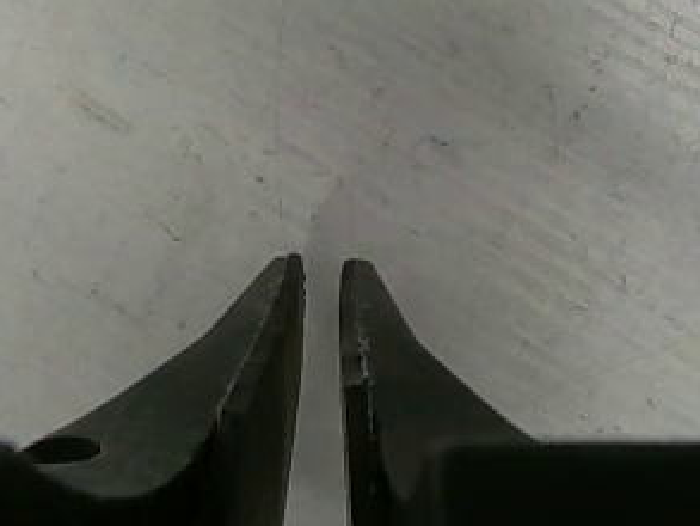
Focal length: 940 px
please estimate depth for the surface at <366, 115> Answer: From the lens, the surface at <366, 115> is about 15.4 cm away.
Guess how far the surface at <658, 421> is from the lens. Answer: The surface at <658, 421> sits 15.9 cm from the camera.
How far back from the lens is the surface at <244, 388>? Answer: Measured from the camera, the surface at <244, 388> is 9.6 cm away.
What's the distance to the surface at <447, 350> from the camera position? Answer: The range from the camera to the surface at <447, 350> is 16.2 cm.
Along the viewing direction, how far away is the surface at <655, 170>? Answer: The distance from the camera to the surface at <655, 170> is 14.9 cm.
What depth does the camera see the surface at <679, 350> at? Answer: The depth at the surface at <679, 350> is 15.6 cm.
